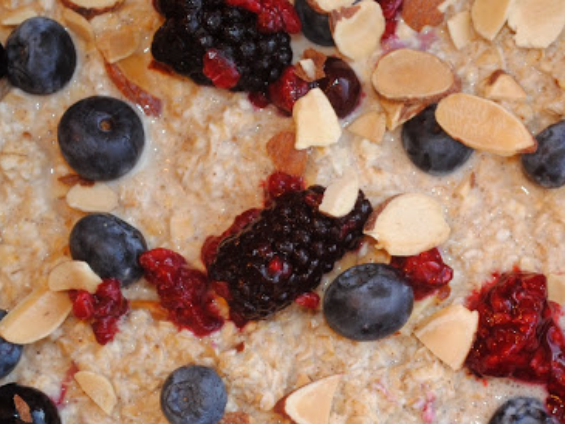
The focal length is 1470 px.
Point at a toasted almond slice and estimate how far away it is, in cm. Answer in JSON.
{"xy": [483, 126], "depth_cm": 22.6}
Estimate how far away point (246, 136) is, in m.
0.230
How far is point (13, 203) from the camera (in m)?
0.230
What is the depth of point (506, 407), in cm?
22.6
